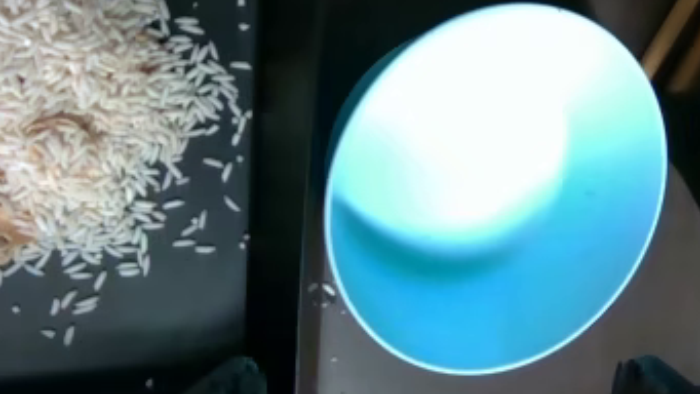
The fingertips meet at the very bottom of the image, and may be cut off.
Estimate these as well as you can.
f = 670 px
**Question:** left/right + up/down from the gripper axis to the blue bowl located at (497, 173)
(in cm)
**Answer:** 2.4 centimeters right, 4.5 centimeters down

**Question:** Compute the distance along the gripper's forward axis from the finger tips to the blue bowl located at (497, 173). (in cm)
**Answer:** 15.4 centimeters

